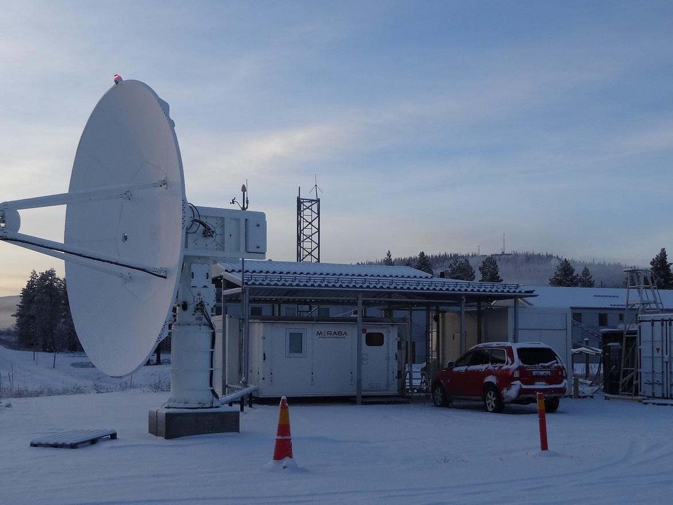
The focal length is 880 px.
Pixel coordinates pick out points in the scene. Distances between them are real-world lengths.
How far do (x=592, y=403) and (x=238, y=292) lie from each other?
988 centimetres

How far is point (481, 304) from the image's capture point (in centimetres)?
2612

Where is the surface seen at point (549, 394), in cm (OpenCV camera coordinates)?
(481, 320, 1967)

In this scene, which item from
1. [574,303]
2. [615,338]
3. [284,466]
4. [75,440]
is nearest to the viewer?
[284,466]

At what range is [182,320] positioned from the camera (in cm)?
1456

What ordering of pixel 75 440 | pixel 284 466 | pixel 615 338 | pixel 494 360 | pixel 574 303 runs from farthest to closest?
1. pixel 574 303
2. pixel 615 338
3. pixel 494 360
4. pixel 75 440
5. pixel 284 466

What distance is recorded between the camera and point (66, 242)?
15.8 m

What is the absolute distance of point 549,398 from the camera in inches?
784

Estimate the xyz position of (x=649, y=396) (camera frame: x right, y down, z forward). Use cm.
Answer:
(841, 387, 2322)

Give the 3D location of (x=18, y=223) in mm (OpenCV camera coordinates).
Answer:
(-4148, -371, 11882)

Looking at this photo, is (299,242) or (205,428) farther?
(299,242)

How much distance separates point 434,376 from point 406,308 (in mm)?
5212

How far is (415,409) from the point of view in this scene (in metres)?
21.2

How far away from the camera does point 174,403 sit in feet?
47.1

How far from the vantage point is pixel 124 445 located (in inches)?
514

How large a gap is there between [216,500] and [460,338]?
16.2 m

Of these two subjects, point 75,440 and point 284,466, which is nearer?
point 284,466

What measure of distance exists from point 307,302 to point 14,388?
17.1 meters

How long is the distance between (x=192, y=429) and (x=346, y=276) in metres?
9.37

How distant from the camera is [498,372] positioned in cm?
2014

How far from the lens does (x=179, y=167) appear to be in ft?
42.9

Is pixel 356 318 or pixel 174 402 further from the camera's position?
pixel 356 318

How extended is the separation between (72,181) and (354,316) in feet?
34.8
